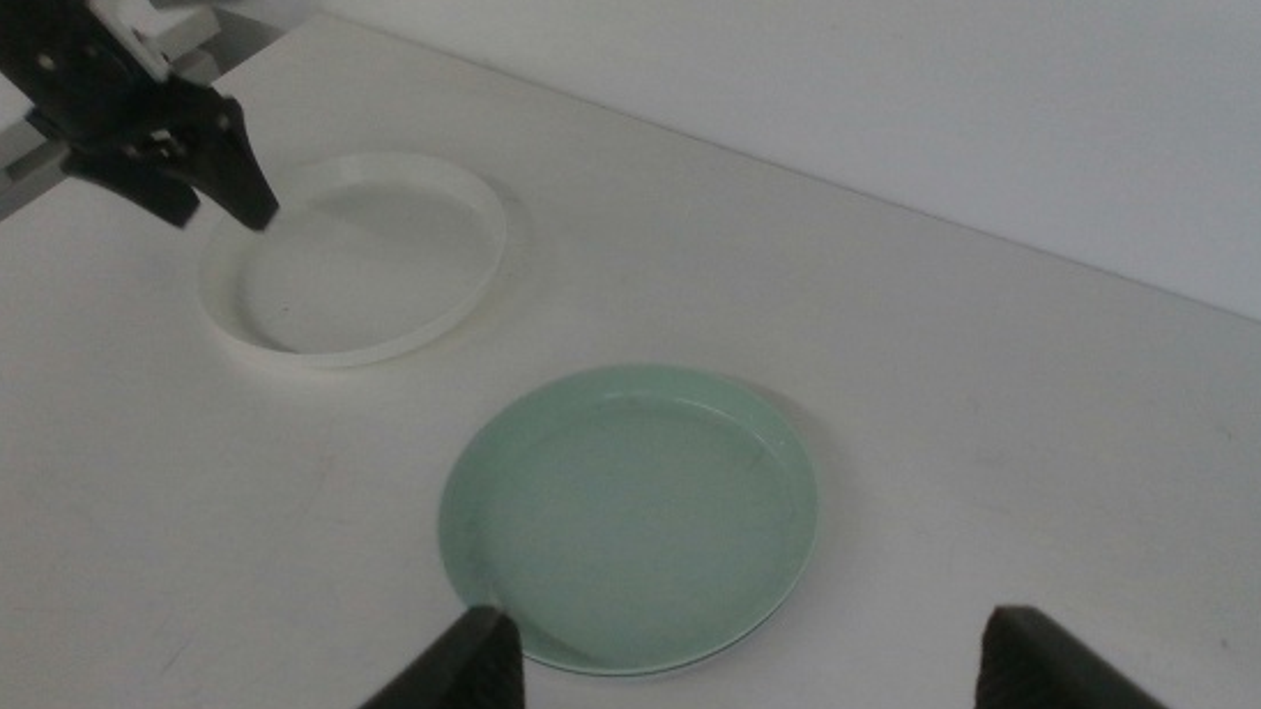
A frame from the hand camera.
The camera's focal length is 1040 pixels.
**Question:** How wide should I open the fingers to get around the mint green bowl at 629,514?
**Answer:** The width of the mint green bowl at 629,514 is 184 mm.

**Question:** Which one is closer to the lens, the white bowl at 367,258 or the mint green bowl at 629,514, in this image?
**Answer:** In this photo, of the white bowl at 367,258 and the mint green bowl at 629,514, the one closer to the camera is the mint green bowl.

